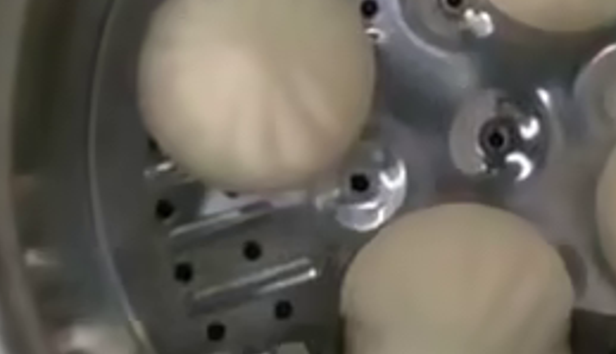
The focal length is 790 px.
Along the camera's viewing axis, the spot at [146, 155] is 27.9cm out.
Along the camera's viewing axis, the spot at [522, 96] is 26.7cm out.
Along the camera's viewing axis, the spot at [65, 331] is 23.2cm out.
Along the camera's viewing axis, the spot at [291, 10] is 24.2cm out.
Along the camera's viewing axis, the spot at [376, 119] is 27.6cm out.
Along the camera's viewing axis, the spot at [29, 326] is 21.8cm out.
